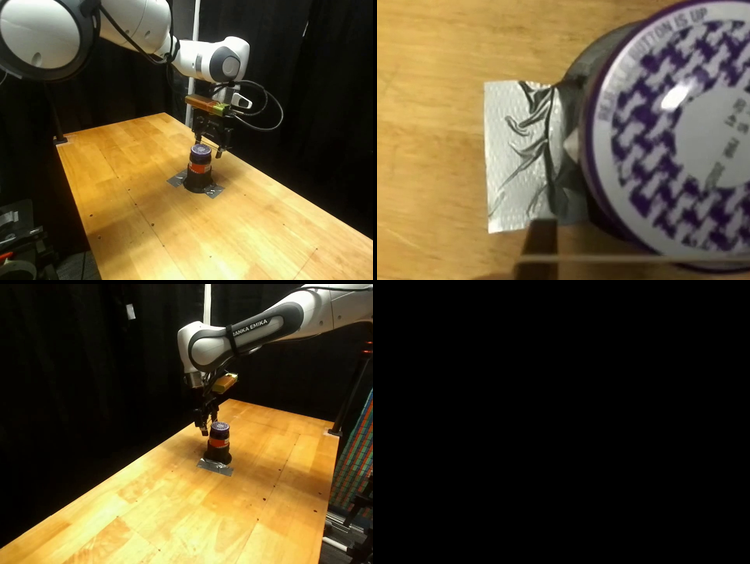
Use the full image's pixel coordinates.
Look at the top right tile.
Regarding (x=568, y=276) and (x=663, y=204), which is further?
(x=568, y=276)

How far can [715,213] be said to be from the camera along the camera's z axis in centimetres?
13.2

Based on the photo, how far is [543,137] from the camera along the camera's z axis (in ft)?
0.878

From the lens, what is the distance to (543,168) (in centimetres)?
26.9

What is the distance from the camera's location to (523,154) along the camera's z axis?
0.883 feet

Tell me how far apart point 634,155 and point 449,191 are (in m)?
0.159

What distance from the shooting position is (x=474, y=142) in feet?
0.890

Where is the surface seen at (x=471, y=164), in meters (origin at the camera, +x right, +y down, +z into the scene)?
(-0.043, 0.012, 0.272)

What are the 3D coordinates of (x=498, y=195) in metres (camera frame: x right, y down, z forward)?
(-0.031, 0.027, 0.271)

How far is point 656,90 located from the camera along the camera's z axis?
5.20 inches

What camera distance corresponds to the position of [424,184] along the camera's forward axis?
10.76 inches

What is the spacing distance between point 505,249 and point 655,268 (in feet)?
0.239

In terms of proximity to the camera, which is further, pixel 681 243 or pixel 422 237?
pixel 422 237

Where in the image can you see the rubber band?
[600,257]

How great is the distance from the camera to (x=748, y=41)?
13.1 centimetres

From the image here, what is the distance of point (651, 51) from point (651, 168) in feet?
0.091

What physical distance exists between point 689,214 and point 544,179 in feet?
0.467
